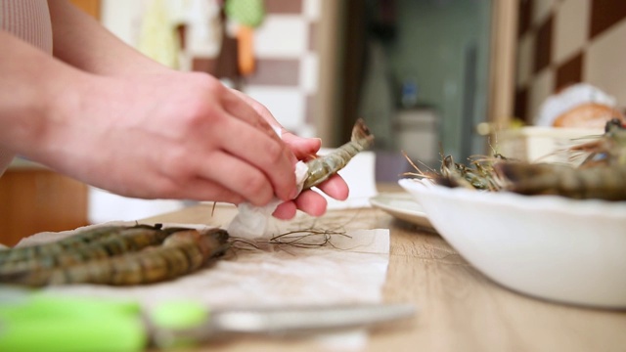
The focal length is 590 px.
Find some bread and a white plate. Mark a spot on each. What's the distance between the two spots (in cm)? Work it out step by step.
Bread: pixel (587, 116), depth ~ 86.2 cm
White plate: pixel (401, 207), depth ~ 51.6 cm
Difference in the image plane ~ 34.4 cm
Depth difference = 86.2 - 51.6 = 34.6 cm
Distance = sqrt(difference in the image plane**2 + depth difference**2) = sqrt(34.4**2 + 34.6**2) = 48.8 cm
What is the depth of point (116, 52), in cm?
49.4
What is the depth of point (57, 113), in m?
0.319
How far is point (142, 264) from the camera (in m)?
0.301
